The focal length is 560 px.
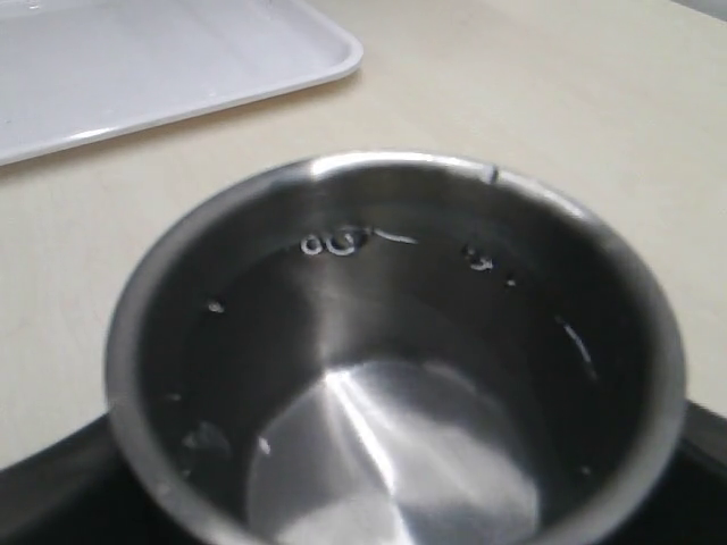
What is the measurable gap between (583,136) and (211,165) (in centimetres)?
17.4

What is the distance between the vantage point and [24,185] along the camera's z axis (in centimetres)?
22.3

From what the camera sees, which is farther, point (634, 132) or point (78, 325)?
point (634, 132)

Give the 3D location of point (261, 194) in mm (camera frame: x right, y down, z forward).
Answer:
(-16, -9, 91)

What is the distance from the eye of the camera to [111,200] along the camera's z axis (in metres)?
0.220

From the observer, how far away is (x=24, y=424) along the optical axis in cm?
15.1

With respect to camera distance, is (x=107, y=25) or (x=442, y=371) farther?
(x=107, y=25)

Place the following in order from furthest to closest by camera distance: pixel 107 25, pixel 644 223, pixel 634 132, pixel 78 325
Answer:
pixel 107 25
pixel 634 132
pixel 644 223
pixel 78 325

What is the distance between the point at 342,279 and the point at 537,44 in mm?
291

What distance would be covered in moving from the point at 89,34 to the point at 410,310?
11.89 inches

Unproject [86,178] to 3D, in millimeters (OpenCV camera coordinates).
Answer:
(-112, -29, 229)

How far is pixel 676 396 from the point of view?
6.6 centimetres

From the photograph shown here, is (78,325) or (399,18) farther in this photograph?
(399,18)

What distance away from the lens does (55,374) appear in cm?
16.3

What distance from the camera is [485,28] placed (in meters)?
0.357

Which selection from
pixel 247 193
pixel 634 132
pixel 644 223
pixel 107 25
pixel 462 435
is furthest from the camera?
pixel 107 25

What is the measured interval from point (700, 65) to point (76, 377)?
360mm

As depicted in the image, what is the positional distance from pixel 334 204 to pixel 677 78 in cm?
30.1

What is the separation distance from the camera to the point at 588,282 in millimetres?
88

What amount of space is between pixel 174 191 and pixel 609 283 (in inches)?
7.23

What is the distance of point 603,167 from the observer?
25.4cm

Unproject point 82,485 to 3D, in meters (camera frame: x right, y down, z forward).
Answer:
(-0.029, 0.024, 0.058)

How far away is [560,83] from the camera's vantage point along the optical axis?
1.014 feet
